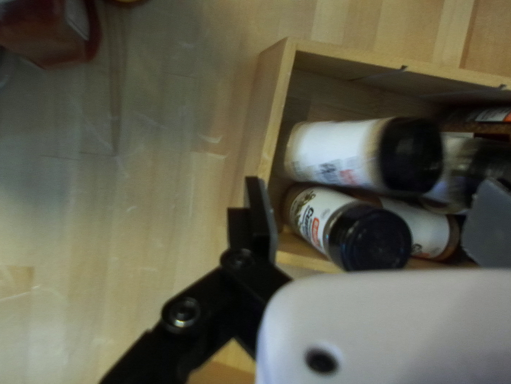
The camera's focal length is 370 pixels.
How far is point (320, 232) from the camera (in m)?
0.24
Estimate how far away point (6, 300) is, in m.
0.30
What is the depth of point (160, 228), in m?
0.31
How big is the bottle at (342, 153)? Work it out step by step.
Actual size ≈ 10.1 cm
Endpoints: (285, 152), (441, 156)
Apparent size = √((441 − 285)² + (156 − 152)²) = 156 px
